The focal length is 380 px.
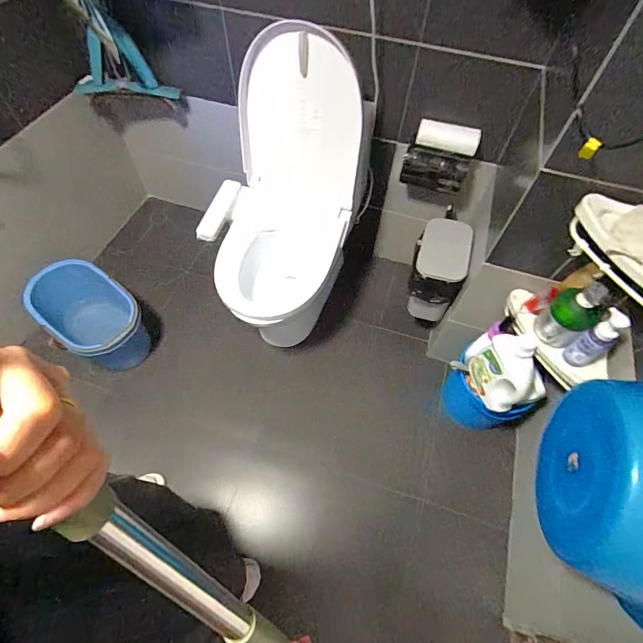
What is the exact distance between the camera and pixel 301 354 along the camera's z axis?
5.327ft

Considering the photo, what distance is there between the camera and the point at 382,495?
1357mm

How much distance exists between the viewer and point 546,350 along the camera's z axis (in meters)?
1.00

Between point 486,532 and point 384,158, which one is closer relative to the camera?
point 486,532

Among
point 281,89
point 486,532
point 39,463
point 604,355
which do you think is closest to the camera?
point 39,463

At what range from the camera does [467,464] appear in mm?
1372

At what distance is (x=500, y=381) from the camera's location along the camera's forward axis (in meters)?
1.06

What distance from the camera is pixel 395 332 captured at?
5.157ft

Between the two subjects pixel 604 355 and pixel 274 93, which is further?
pixel 274 93

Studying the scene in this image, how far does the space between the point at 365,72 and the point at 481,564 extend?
1.56 m

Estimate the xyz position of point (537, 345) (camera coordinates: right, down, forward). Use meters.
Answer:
(0.571, 0.062, 0.998)

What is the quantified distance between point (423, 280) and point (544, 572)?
0.93 meters

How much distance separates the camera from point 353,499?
1.38 meters

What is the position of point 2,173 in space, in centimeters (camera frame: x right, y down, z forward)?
(-106.9, -49.7, 126.6)

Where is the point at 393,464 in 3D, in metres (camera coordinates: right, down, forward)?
(0.269, 0.530, 1.401)

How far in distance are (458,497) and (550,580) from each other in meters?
0.33

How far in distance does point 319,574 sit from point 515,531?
2.172ft

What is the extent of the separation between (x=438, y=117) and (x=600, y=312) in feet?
2.49

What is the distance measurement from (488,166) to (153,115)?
1.30 metres

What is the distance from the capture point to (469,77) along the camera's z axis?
3.524ft

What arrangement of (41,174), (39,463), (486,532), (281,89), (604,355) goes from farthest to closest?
(41,174)
(486,532)
(281,89)
(604,355)
(39,463)

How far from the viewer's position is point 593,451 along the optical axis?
69.5cm

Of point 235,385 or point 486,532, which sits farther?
point 235,385
